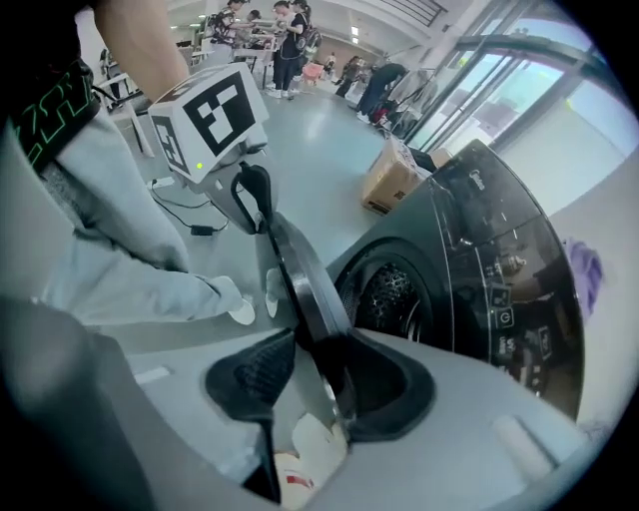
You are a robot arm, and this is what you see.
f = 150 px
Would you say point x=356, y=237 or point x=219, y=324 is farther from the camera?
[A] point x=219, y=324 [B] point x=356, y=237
[B]
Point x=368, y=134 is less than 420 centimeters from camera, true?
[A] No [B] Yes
[B]
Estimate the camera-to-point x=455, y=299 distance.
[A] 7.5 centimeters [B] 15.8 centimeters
[B]
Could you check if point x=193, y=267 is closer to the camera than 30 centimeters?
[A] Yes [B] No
[B]
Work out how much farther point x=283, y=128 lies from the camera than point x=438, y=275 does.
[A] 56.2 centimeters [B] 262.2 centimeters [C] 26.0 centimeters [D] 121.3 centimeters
[D]
